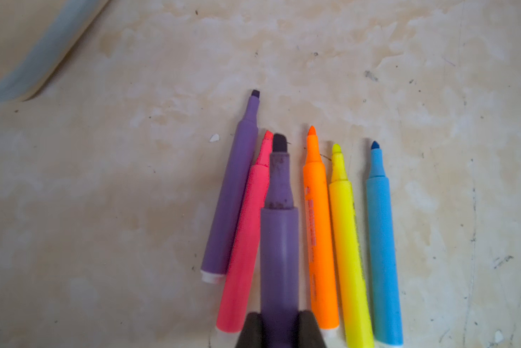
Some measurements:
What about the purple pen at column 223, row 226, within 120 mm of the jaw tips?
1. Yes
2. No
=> 1. Yes
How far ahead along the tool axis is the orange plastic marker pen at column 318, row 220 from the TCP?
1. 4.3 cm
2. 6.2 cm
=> 2. 6.2 cm
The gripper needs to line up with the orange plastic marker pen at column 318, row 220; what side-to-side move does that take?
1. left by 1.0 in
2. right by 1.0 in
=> 2. right by 1.0 in
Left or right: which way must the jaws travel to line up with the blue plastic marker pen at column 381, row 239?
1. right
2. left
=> 1. right
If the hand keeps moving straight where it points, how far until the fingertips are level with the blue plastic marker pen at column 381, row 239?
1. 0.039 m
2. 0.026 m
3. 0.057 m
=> 3. 0.057 m
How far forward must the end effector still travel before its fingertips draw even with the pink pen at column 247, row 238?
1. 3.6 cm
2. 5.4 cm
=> 2. 5.4 cm
